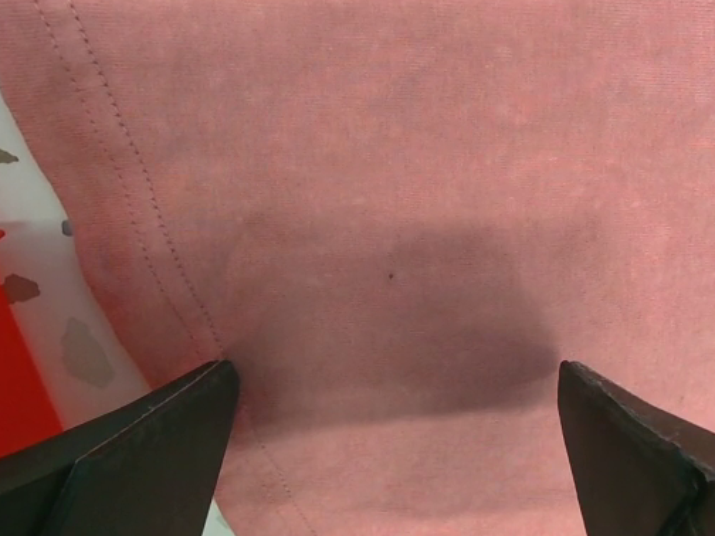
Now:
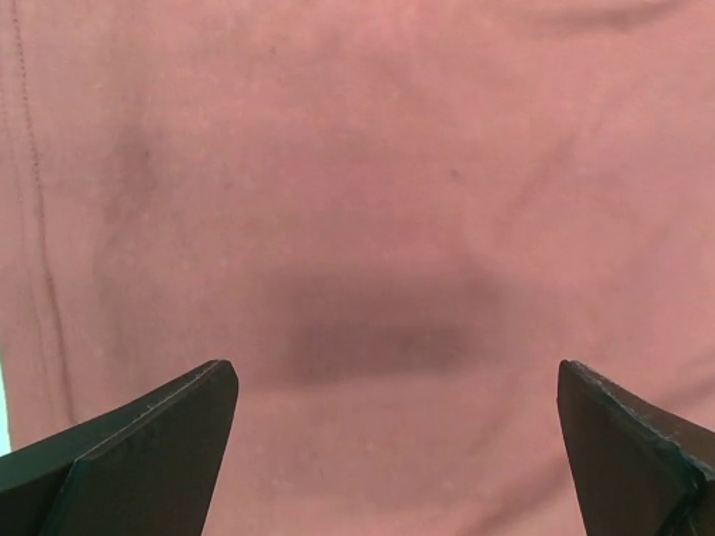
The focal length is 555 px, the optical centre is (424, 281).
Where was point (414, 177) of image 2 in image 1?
out of view
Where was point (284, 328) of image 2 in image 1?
out of view
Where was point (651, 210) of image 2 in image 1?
out of view
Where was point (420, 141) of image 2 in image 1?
out of view
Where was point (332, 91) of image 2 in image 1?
out of view
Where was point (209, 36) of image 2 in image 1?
out of view
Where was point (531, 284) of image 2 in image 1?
out of view
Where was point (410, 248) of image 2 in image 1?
out of view
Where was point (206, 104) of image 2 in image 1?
out of view
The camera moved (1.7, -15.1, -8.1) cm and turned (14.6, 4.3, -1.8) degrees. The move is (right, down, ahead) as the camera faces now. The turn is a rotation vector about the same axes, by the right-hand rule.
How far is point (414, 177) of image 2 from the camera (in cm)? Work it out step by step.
In image 1: out of view, so can't triangulate
Depth by eye ≈ 18.6 cm
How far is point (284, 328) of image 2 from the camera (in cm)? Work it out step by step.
In image 1: out of view, so can't triangulate
Depth by eye ≈ 18.9 cm
